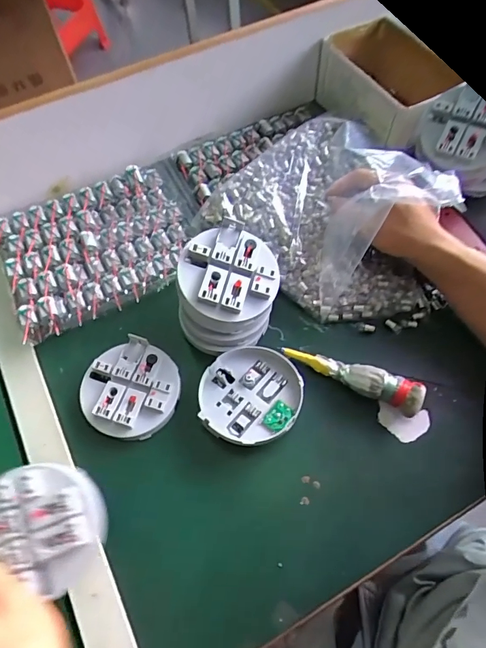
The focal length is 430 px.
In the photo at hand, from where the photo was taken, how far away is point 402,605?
0.466m

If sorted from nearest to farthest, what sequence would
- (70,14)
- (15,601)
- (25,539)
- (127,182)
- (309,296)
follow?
(15,601) → (25,539) → (309,296) → (127,182) → (70,14)

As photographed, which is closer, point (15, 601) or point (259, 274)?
point (15, 601)

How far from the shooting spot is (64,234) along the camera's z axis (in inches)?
20.86

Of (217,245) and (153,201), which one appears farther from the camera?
(153,201)

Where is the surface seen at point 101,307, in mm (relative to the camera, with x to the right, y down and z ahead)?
(-167, -19, 505)

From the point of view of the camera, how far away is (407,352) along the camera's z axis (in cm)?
49.3

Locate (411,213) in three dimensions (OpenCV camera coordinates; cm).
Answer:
(17.9, -11.8, 45.5)

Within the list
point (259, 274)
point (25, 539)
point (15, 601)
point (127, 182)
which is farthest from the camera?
point (127, 182)

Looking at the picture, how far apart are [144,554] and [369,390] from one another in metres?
0.291

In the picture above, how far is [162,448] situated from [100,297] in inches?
7.41

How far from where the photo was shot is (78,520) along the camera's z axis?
0.345 m

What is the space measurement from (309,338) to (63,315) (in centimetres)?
28.7

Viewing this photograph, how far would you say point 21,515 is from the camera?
344mm

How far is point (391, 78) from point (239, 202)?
0.364 metres

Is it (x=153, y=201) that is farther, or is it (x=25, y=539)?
(x=153, y=201)

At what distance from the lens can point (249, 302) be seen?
0.426m

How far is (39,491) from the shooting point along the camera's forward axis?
1.147 feet

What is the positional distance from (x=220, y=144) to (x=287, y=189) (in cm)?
14.6

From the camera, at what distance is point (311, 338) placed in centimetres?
50.1

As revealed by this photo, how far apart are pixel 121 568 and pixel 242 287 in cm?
31.5

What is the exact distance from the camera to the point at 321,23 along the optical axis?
0.596m

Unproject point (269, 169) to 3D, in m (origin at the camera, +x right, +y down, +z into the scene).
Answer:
(0.035, -0.202, 0.559)
